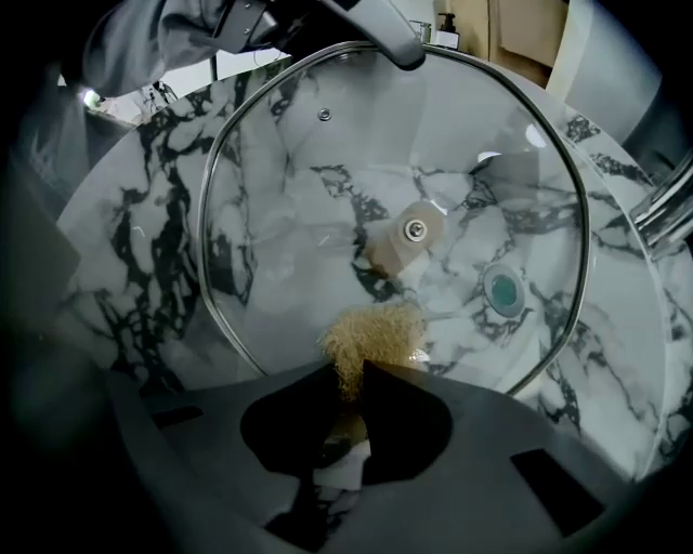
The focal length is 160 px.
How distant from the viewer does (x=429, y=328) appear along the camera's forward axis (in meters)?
0.136

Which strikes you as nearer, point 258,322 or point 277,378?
point 277,378

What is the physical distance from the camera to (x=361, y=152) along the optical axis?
213 mm

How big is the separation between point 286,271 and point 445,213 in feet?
0.669

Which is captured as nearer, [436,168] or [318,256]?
[318,256]

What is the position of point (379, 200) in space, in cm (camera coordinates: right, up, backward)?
(3.7, 10.2, -19.7)

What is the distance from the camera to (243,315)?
150 mm

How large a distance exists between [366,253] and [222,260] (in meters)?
0.140

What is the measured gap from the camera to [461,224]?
0.175m

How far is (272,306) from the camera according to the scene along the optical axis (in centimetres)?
15.6

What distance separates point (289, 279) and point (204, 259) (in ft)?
0.270

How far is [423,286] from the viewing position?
0.151 meters

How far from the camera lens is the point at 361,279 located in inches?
6.25

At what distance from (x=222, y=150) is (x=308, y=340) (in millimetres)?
193

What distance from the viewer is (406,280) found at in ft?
0.507

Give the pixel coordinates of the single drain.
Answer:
(504, 290)

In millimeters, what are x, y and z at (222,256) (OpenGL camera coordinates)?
(-115, 20, -124)

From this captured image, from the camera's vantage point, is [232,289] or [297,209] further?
[297,209]
